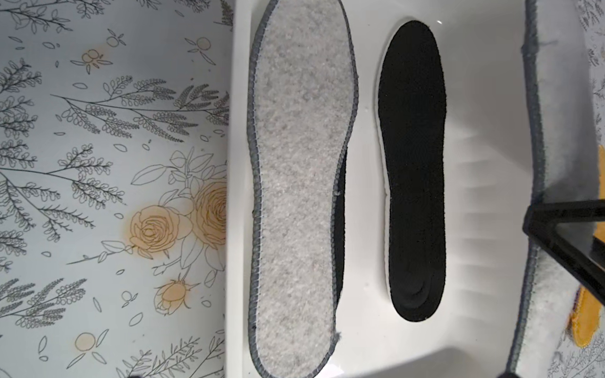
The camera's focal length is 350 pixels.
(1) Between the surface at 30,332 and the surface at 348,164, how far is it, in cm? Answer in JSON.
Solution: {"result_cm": 21.3}
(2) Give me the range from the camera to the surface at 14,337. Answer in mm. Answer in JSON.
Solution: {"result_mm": 184}
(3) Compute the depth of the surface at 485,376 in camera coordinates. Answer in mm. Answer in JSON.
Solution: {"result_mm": 297}
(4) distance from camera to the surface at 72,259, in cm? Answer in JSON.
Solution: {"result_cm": 19.7}
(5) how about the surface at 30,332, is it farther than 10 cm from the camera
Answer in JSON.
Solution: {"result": true}
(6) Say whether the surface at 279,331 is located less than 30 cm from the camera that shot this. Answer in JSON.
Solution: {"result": true}
